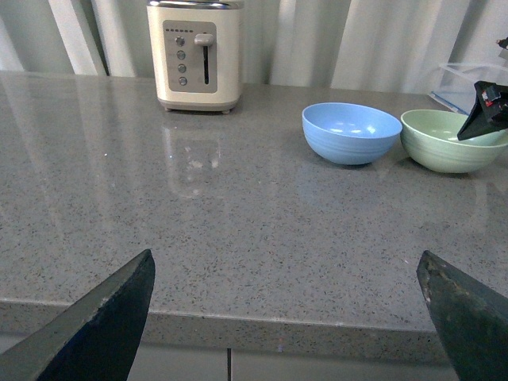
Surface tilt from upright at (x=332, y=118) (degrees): 27
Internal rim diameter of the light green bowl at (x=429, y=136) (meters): 0.119
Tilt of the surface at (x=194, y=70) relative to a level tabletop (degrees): 89
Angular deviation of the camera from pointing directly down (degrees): 58
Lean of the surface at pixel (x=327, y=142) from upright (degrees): 15
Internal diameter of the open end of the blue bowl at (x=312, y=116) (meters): 0.126
